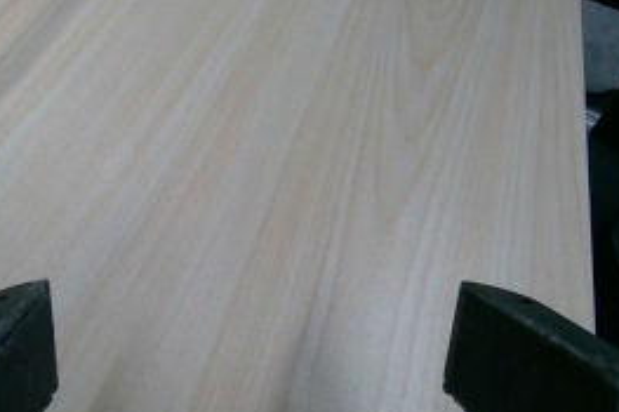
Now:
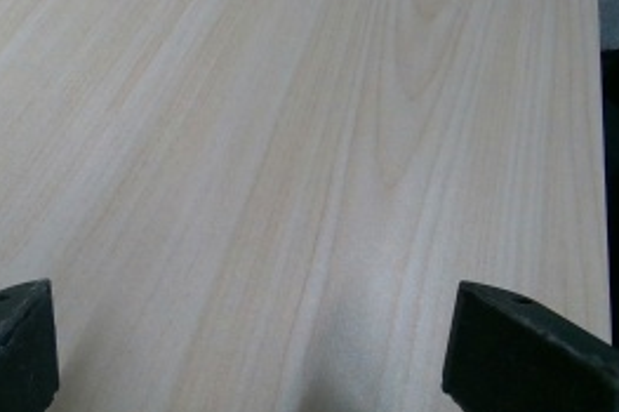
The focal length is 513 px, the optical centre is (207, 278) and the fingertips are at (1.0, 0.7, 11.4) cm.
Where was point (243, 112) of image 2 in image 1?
[256, 154]
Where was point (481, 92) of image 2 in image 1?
[473, 136]
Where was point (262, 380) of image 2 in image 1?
[272, 392]
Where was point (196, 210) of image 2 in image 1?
[213, 241]
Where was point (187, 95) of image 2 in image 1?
[205, 138]
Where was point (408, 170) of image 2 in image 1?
[406, 206]
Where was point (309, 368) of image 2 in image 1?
[315, 382]
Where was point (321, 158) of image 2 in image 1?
[326, 195]
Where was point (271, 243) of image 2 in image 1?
[281, 271]
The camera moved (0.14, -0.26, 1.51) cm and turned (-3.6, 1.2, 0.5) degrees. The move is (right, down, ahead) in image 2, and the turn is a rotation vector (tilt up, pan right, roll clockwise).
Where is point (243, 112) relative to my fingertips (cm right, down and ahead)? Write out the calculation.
Same point in image 1: (256, 154)
Lens distortion: small
Without the rotation = (256, 154) rotated by (3.6, -1.2, -0.5) degrees = (245, 119)
Parallax in y = 119 - 112 = 7 px, too small to triangulate
Depth ≈ 15.2 cm
Right of the camera = (x - centre x) · depth / focal length = (243 - 207) · 15.2 / 513 = 1.1 cm
Down from the camera = (y - centre y) · depth / focal length = (112 - 278) · 15.2 / 513 = -4.9 cm
From the fingertips = (right, down, depth) - fingertips = (1.1, -4.9, 15.2) - (1.0, 0.7, 11.4) = (0.1, -5.6, 3.8) cm
Between the fingers? no
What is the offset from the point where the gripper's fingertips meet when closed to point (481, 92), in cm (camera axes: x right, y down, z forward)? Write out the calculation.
Same point in image 1: (473, 136)
Lens distortion: small
Without the rotation = (473, 136) rotated by (3.6, -1.2, -0.5) degrees = (463, 100)
Parallax in x = 463 - 481 = -18 px
Pixels from centre = 463 - 207 = 256 px
Depth = (focal length · move right - pixels from centre · move ahead) / parallax = (513 · 0.14 - 256 · 1.51) / (-18) = (71.82 - 386.56) / (-18) = -314.74 / (-18) = 17.5 cm
Right of the camera = (x - centre x) · depth / focal length = (481 - 207) · 17.5 / 513 = 9.3 cm
Down from the camera = (y - centre y) · depth / focal length = (92 - 278) · 17.5 / 513 = -6.3 cm
From the fingertips = (right, down, depth) - fingertips = (9.3, -6.3, 17.5) - (1.0, 0.7, 11.4) = (8.3, -7.0, 6.1) cm
Between the fingers? no
